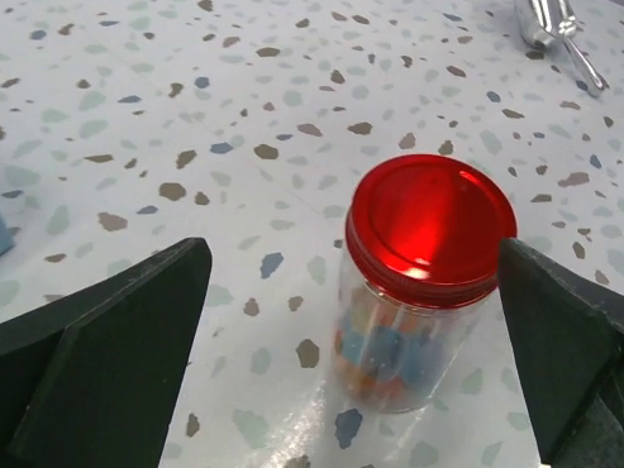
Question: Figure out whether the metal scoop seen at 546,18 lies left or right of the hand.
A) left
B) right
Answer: B)

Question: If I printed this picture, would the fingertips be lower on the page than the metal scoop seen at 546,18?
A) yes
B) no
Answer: A)

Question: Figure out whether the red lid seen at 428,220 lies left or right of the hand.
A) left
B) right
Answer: B)

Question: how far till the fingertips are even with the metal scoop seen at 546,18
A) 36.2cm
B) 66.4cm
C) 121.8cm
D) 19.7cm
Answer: A)

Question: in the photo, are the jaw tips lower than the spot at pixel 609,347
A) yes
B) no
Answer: B)

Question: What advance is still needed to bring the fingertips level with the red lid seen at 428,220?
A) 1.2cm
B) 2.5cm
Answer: B)

